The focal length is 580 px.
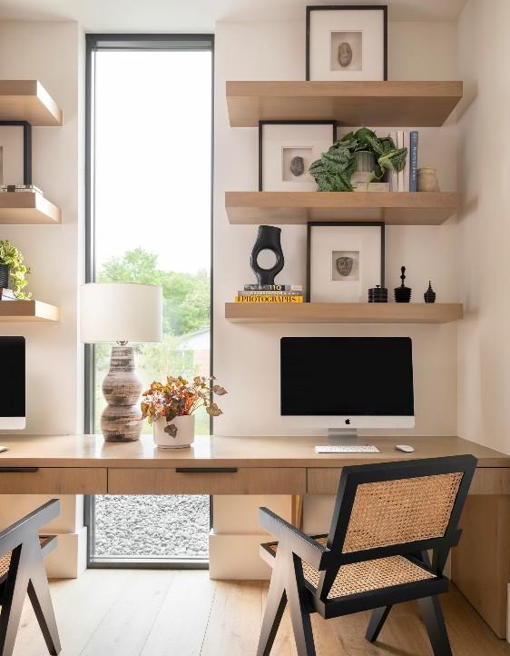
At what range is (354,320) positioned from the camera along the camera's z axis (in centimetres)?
282

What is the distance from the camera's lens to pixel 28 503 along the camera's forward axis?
9.31ft

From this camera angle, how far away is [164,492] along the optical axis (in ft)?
7.34

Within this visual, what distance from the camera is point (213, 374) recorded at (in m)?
2.90

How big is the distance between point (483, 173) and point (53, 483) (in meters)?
2.22

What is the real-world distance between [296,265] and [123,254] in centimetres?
90

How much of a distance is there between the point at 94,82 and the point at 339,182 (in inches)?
57.4

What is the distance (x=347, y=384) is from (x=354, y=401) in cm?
8

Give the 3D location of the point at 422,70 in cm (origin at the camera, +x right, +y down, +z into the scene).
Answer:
(84, -129, 289)

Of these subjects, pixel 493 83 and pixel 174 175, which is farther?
pixel 174 175

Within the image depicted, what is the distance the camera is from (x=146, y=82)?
3.07 metres

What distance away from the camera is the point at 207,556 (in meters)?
2.91

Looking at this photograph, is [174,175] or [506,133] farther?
[174,175]

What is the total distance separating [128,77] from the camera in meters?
3.06

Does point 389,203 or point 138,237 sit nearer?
point 389,203

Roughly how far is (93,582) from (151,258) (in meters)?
1.61

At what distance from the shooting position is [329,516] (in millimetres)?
2812

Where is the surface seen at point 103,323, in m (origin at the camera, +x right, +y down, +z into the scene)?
(-0.67, -0.02, 2.54)

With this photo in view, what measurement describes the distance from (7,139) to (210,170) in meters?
1.02

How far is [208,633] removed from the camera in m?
2.25

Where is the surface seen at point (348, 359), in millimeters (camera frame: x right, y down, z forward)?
(429, 143, 2628)
